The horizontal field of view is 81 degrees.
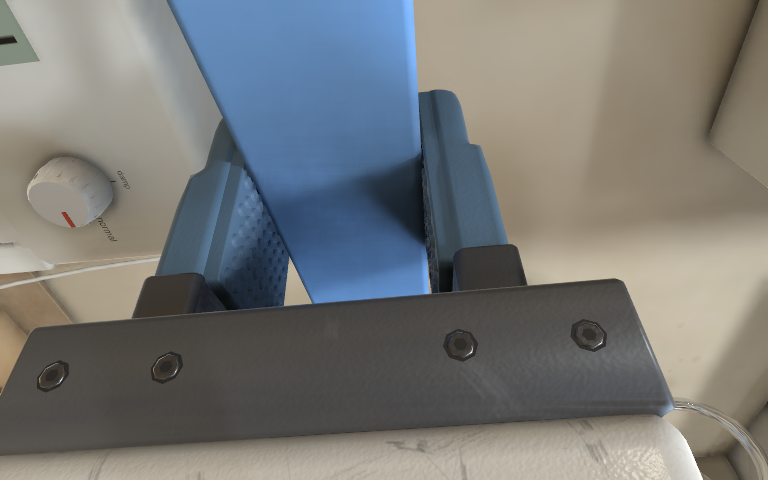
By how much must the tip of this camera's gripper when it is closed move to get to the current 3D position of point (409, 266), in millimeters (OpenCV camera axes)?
(18, 32, 6)

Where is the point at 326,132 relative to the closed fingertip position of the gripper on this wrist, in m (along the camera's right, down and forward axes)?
(-0.002, 0.002, -0.035)

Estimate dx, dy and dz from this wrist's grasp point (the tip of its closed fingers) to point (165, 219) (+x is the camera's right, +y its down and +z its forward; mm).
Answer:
(-128, 11, 155)

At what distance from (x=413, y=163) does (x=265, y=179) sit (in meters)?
0.034

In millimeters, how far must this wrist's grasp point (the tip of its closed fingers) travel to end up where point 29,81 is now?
206

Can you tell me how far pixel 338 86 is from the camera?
0.085m

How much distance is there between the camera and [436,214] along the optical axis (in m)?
0.087

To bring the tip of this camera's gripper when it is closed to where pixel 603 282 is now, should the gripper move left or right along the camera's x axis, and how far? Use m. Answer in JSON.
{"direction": "right", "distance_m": 0.043}

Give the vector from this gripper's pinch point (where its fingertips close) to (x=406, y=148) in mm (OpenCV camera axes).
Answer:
(15, 4, -31)

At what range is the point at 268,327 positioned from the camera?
68 millimetres

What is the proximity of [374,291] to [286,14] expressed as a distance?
3.57 inches

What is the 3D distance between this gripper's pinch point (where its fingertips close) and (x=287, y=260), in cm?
3.5

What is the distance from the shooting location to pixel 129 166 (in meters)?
0.259

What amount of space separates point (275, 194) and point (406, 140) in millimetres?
35

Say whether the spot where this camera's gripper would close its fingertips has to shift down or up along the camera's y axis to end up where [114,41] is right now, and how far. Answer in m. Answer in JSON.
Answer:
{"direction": "up", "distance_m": 0.072}

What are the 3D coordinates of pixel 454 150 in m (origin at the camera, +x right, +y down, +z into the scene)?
(0.015, -0.019, 0.097)

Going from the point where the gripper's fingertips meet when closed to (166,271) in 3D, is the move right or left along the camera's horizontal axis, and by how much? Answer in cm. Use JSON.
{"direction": "left", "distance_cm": 3.1}

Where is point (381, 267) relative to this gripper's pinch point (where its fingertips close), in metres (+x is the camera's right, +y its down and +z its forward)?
(0.010, 0.033, 0.006)

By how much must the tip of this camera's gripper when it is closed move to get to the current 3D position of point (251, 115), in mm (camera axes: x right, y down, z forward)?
(-16, -1, -40)

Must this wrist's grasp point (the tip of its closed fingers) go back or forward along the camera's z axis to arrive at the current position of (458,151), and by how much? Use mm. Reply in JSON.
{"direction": "back", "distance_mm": 32}
